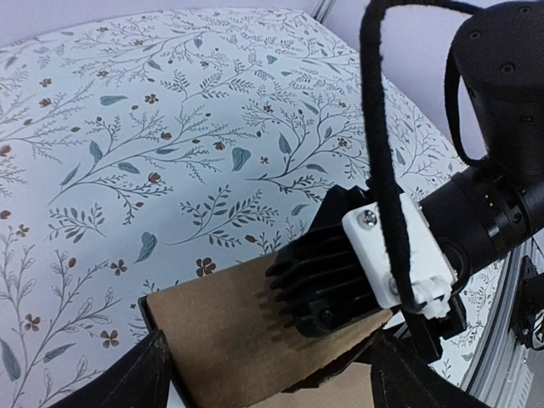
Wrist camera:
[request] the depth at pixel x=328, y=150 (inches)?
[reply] 13.7
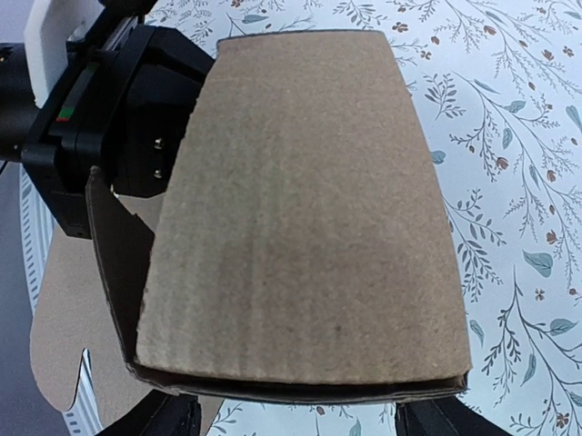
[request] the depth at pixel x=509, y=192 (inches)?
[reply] 8.5
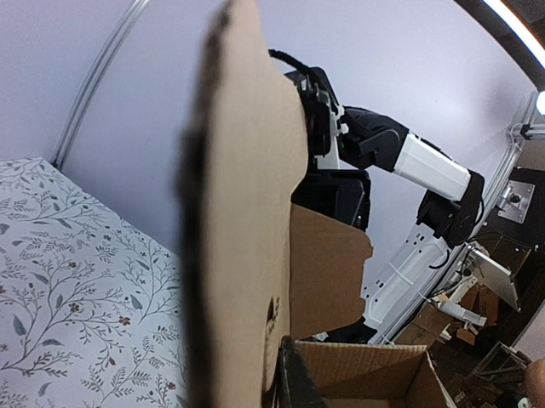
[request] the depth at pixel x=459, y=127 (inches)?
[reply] 24.1
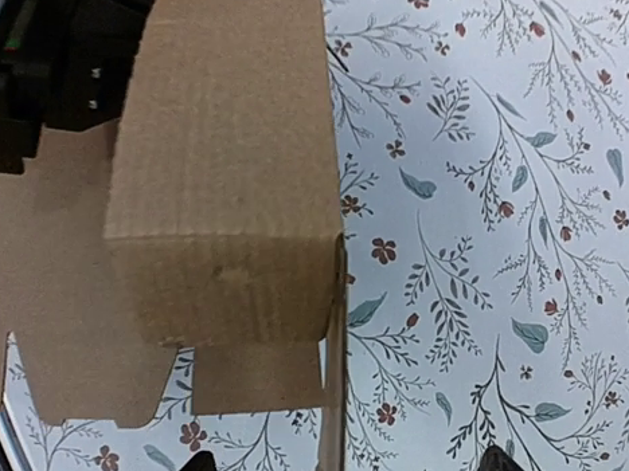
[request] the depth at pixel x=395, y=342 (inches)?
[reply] 11.0
